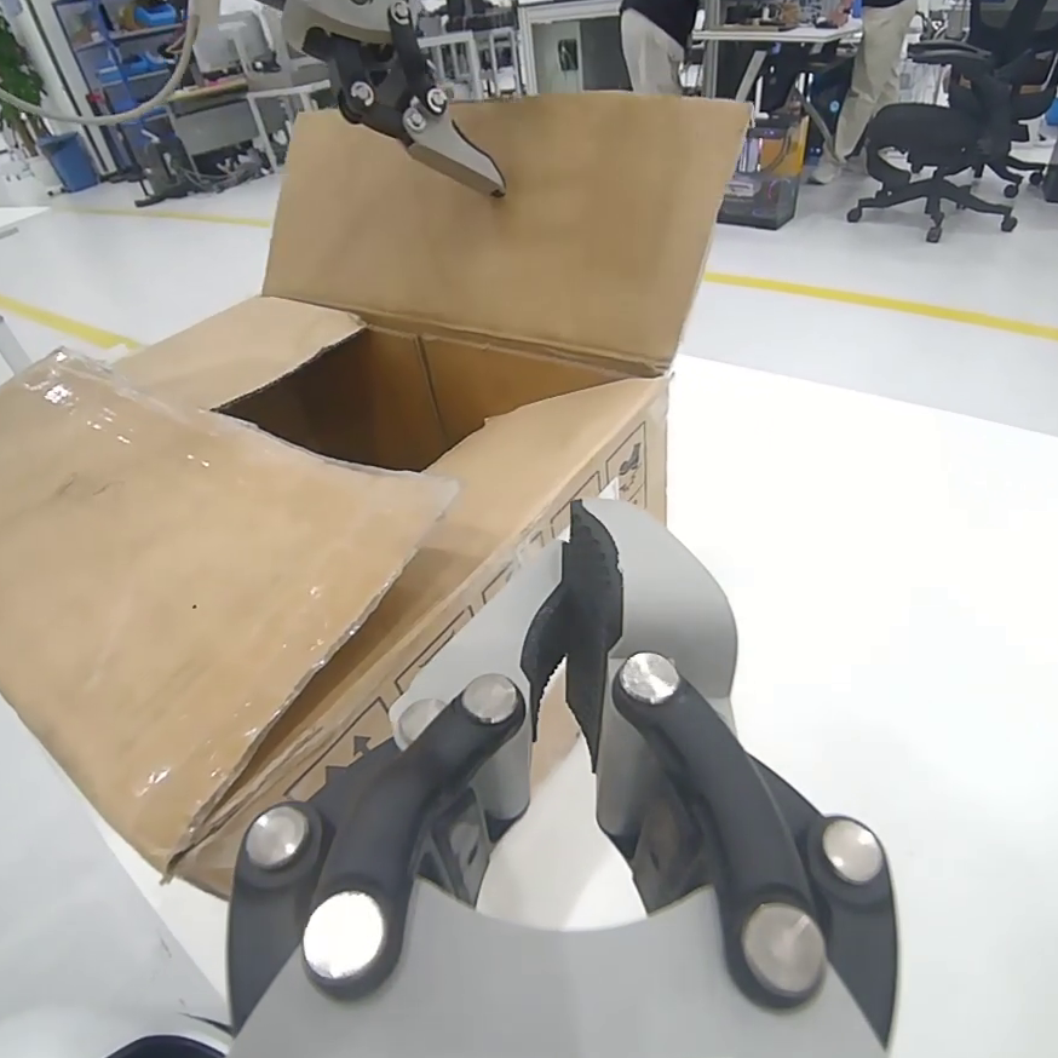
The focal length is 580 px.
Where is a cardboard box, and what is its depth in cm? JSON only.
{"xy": [203, 605], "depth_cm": 17.4}
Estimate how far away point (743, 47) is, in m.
2.56
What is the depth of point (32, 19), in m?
3.75
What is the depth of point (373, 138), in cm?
32.0
